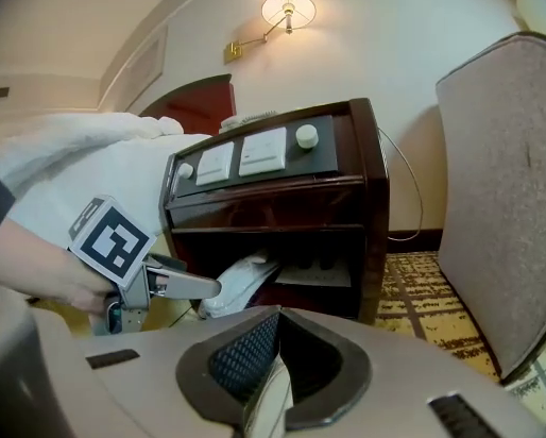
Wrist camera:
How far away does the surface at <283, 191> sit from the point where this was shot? It's roughly 25.2 cm from the lens.
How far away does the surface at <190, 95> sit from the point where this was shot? It's roughly 82.5 cm from the lens.
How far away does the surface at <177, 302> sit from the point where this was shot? It's roughly 43.9 cm from the lens.
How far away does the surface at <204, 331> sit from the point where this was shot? It's roughly 6.7 cm from the lens.
